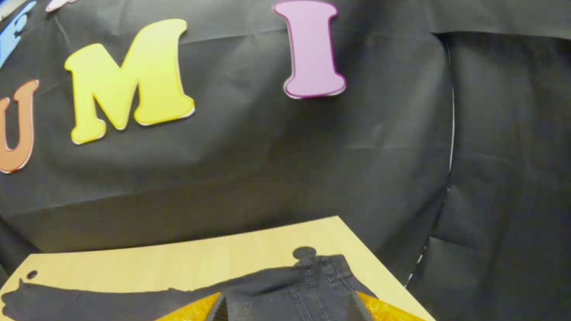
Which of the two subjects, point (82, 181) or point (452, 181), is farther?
point (452, 181)

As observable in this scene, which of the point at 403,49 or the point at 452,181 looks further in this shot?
the point at 452,181

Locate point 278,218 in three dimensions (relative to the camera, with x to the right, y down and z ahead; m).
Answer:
(-0.019, 0.176, 0.652)

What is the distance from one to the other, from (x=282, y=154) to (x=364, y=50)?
0.39 m

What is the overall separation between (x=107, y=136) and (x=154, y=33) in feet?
1.00

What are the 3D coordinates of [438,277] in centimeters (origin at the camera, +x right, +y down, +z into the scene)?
(58.1, 47.1, 70.2)

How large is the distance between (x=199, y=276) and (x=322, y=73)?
58.7 centimetres

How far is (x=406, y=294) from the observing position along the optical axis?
0.33 meters

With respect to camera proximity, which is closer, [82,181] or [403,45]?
[82,181]

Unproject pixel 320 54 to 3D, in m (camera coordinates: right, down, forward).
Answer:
(0.083, -0.297, 0.555)

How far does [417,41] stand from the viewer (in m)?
0.59

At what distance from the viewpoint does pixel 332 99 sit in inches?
23.39

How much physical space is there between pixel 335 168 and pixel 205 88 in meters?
0.39

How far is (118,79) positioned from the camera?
47.0cm

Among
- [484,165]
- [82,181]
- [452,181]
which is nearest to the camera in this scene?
[82,181]

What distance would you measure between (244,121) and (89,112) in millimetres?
403

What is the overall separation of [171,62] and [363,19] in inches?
19.81

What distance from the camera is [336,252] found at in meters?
0.49

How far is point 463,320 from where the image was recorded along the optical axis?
22.31 inches

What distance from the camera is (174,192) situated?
552mm

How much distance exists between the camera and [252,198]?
0.61 m

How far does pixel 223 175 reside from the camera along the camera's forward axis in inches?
22.60

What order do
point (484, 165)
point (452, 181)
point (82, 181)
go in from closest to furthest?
point (82, 181), point (484, 165), point (452, 181)
